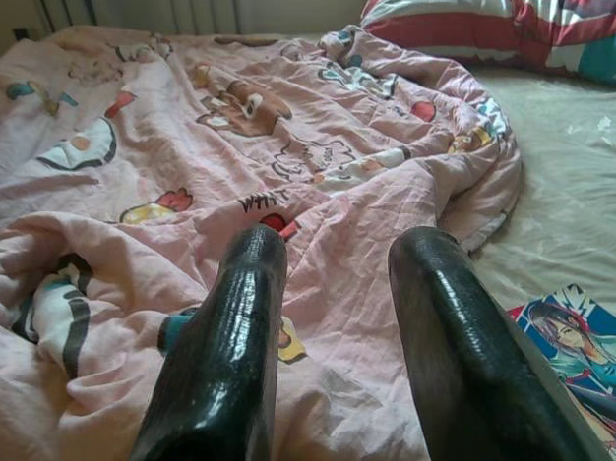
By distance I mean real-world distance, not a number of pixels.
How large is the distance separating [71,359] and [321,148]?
45.5 cm

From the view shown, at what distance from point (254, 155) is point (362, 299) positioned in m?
0.34

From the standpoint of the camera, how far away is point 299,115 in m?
0.69

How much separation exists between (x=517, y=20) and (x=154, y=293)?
3.231 ft

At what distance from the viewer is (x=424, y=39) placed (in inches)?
36.31

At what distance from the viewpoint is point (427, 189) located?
1.255 feet

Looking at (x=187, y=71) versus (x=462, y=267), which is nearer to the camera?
(x=462, y=267)

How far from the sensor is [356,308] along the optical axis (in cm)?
31.5

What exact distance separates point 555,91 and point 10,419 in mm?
1004

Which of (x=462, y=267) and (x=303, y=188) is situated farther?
(x=303, y=188)

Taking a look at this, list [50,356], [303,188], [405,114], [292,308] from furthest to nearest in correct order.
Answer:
[405,114]
[303,188]
[292,308]
[50,356]

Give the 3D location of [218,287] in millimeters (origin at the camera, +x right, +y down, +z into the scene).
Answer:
(-17, 11, 75)

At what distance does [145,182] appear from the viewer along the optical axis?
0.51 meters

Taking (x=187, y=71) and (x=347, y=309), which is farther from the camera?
(x=187, y=71)

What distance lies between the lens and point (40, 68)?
76.6cm

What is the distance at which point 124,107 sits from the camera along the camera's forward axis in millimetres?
631

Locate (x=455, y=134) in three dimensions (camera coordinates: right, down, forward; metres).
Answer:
(0.220, -0.145, 0.586)

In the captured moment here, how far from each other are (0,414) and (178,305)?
9.8 centimetres

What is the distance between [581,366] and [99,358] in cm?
34.9

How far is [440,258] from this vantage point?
3.17 inches

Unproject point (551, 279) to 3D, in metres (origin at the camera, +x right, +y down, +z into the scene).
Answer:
(0.251, 0.051, 0.402)

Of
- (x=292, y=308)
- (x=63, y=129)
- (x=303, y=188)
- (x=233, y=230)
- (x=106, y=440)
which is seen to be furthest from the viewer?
(x=63, y=129)

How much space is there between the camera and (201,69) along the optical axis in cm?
83.9
